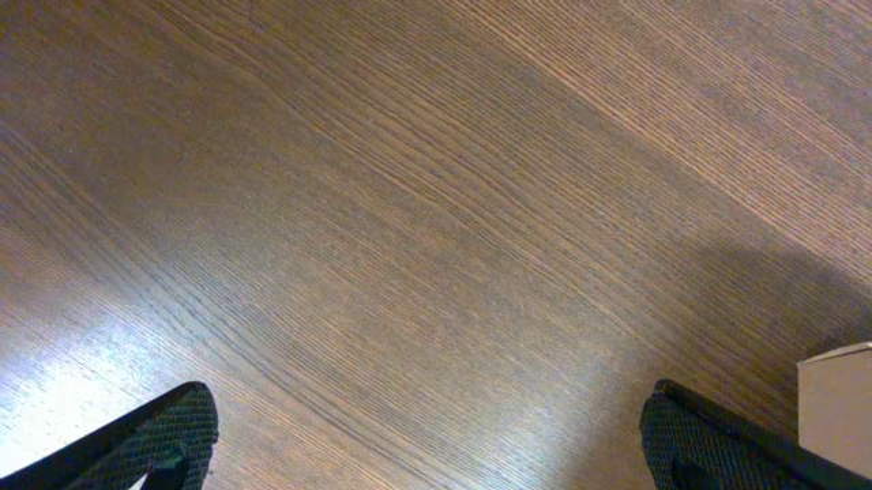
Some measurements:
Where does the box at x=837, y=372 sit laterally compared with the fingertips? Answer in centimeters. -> 22.2 centimeters to the right.
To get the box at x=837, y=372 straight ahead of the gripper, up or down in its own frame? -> Down.
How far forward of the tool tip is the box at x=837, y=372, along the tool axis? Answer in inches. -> About 4.6 inches.
